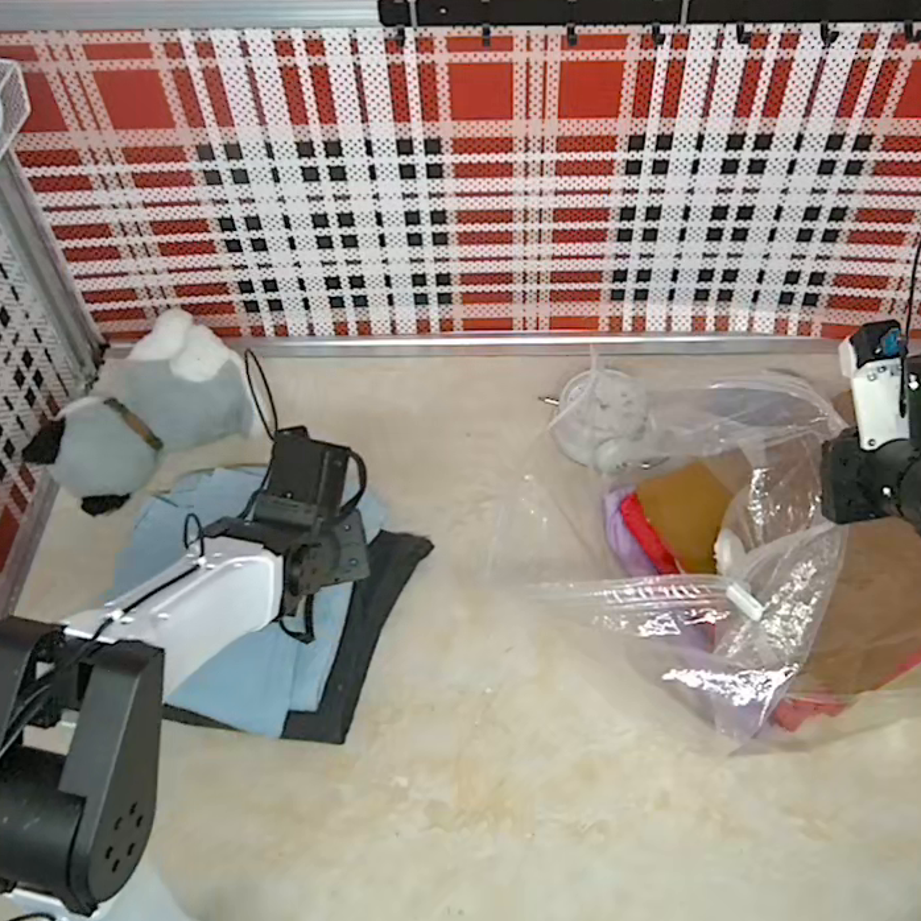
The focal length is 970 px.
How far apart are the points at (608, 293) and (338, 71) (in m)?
0.451
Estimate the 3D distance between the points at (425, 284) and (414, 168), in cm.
18.3
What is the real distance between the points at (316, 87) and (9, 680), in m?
0.714
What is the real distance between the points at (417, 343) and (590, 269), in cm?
25.8
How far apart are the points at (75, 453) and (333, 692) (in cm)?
39.6
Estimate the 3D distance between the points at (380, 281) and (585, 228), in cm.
26.8
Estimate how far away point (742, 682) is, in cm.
78.7
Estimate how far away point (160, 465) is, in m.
1.116
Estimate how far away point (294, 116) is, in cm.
103.7
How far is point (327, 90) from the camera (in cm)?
101.4
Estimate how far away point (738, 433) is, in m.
0.880
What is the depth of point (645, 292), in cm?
126.2
